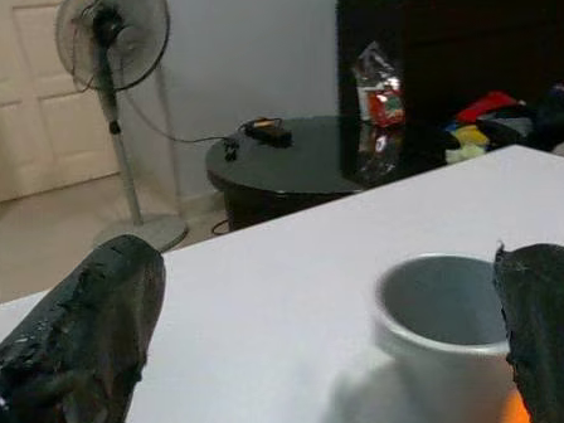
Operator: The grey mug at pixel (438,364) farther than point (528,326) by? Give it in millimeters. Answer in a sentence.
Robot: Behind point (528,326), at a greater camera distance, sits the grey mug at pixel (438,364), by 144 mm.
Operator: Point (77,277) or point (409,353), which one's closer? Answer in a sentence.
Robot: From the camera's viewpoint, the closer of point (409,353) and point (77,277) is point (77,277).
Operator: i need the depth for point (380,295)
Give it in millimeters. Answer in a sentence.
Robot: In camera coordinates, point (380,295) has a depth of 263 mm.
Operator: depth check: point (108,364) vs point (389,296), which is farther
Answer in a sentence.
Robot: Of point (108,364) and point (389,296), the more remote from the camera is point (389,296).
